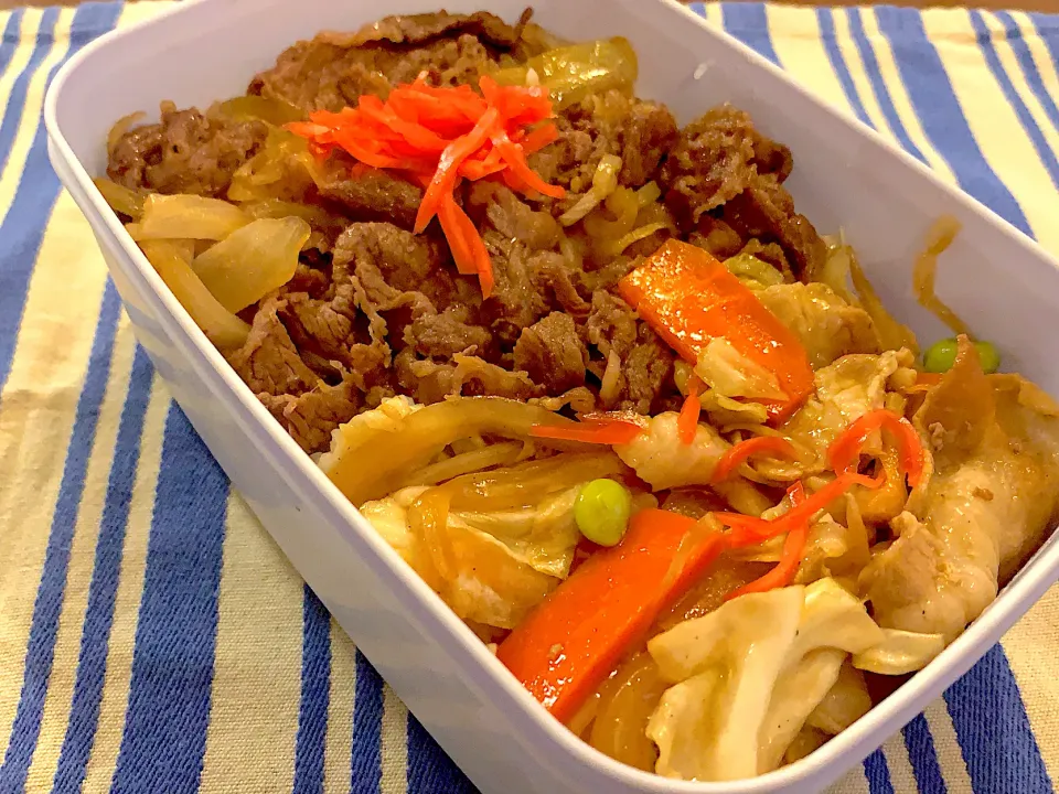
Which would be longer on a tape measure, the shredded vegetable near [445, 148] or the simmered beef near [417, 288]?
The simmered beef

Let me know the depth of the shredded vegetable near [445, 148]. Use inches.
9.6 in

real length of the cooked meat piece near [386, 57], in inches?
2.2 in

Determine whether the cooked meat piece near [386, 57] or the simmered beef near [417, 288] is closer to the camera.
The simmered beef

